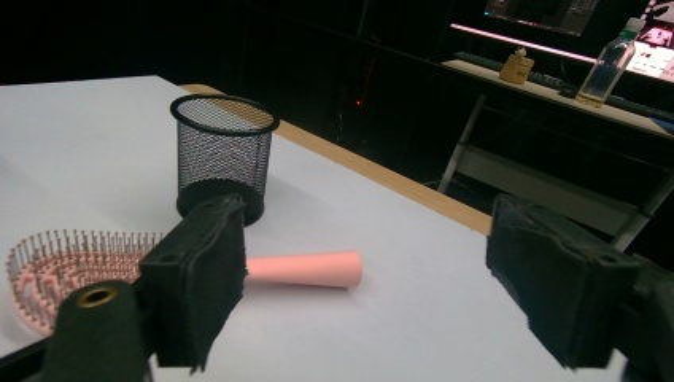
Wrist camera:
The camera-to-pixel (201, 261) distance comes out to 67 mm.
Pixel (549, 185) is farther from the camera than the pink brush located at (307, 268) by 1286 mm.
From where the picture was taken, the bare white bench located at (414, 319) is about 274 mm away.
